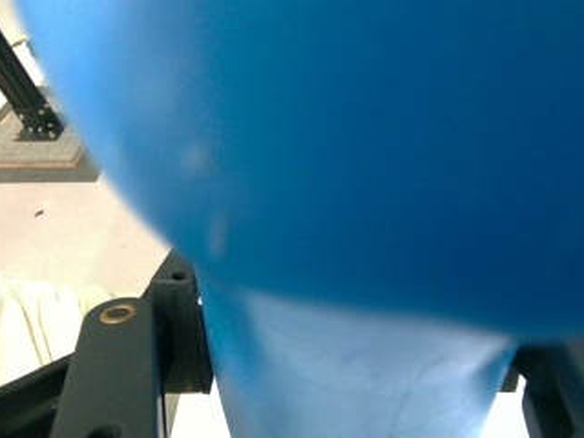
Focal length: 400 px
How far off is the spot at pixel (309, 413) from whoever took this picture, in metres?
0.075
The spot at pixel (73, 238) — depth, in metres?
1.301
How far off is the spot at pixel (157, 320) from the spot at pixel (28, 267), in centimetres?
140.9
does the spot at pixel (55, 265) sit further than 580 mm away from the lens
yes
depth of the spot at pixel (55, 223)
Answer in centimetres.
135.8
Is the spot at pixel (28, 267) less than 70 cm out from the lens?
no
